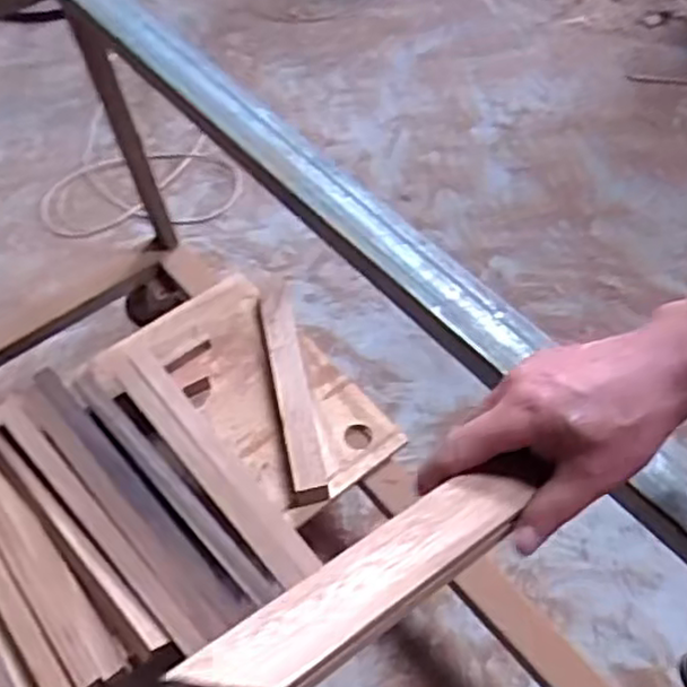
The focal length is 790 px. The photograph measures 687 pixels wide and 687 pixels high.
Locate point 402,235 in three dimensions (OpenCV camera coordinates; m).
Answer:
(0.054, -0.096, 0.711)

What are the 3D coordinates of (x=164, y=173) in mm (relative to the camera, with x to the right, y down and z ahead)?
(-399, -380, 1817)

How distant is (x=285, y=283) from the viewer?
162.6cm

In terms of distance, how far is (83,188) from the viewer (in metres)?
1.808

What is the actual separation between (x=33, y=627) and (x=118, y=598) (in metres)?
0.114

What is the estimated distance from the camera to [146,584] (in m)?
1.023

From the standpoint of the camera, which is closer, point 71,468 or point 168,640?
point 168,640

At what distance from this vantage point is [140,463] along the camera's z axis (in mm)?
1106

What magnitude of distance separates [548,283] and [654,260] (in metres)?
0.241

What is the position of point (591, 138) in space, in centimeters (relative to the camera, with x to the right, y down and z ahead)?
(58.2, -47.9, 183.5)

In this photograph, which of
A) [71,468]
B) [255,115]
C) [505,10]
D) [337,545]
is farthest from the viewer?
[505,10]

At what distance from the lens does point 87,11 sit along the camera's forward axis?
95.0 cm

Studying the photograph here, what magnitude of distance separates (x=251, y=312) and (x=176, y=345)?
0.441ft

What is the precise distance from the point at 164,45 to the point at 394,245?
1.276ft

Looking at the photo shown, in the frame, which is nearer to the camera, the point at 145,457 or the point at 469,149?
the point at 145,457

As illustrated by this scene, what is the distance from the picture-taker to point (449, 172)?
1843 mm

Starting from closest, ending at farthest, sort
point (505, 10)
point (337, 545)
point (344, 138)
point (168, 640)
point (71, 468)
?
1. point (168, 640)
2. point (71, 468)
3. point (337, 545)
4. point (344, 138)
5. point (505, 10)

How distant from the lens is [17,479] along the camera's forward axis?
1.115 meters

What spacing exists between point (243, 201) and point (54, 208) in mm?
399

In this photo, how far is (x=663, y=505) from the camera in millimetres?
539

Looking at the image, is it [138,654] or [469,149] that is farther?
[469,149]

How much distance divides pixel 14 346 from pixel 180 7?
1.145 metres

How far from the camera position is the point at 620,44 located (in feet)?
6.636
